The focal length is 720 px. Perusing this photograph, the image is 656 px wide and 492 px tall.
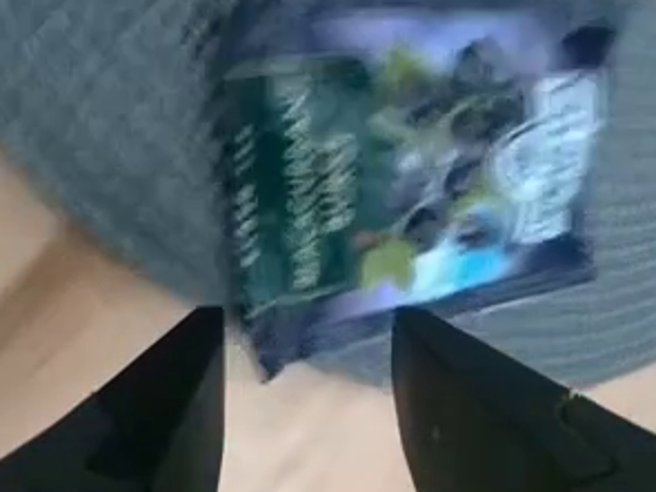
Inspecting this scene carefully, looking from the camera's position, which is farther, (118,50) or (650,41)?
(650,41)

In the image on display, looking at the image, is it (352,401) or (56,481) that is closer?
(56,481)

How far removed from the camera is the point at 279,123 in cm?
11.3

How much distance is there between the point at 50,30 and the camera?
93mm

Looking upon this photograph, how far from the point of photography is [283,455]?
0.14 m

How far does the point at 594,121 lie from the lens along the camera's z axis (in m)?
0.13

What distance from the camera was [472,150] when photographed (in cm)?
12.7

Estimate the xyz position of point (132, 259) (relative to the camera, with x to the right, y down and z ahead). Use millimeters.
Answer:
(-31, 2, 111)

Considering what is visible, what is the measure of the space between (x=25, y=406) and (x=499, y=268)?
0.09 meters

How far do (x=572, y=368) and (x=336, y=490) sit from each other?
69mm

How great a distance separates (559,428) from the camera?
0.07 m

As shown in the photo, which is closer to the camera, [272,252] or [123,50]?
[123,50]

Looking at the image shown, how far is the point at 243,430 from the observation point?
0.450 ft

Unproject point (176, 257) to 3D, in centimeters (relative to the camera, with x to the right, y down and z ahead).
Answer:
(-2.5, 0.2, 11.4)

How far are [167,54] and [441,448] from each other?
0.07 metres

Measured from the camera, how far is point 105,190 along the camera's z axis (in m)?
0.10

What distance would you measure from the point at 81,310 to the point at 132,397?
42 mm
